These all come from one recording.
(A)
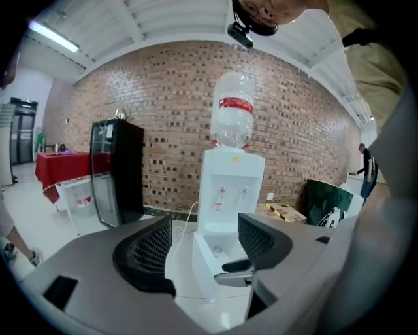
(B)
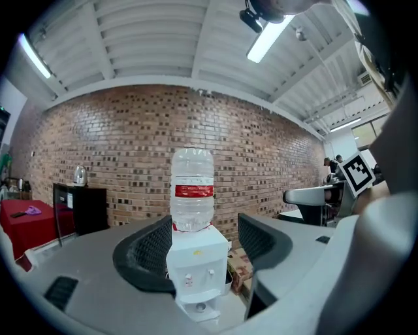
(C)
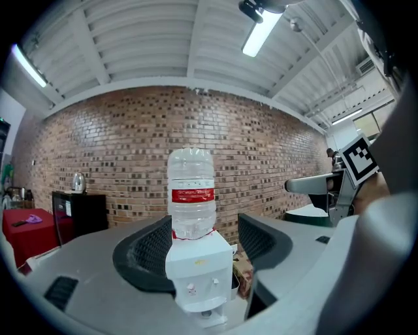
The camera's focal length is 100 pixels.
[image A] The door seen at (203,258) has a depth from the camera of thirty-five centimetres.
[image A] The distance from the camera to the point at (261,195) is one hundred eleven centimetres.
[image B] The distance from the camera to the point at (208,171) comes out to fifty centimetres.
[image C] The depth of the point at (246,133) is one hundred twenty-four centimetres.
